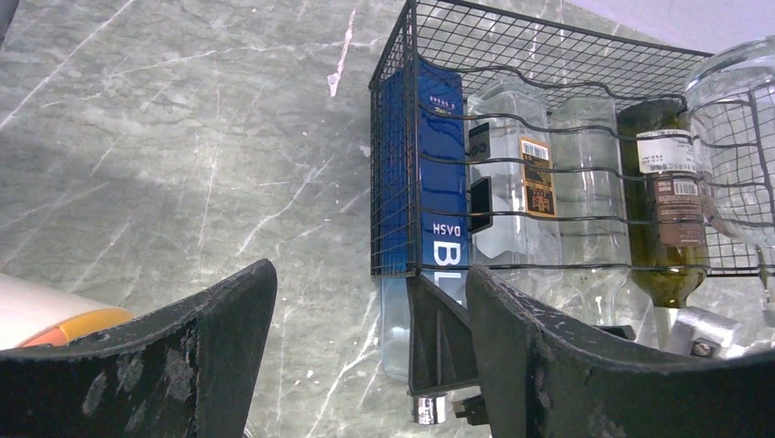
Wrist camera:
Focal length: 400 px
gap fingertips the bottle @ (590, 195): 27.4 cm.
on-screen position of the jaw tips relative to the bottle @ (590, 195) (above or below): Below.
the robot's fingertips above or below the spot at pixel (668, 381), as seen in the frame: Above.
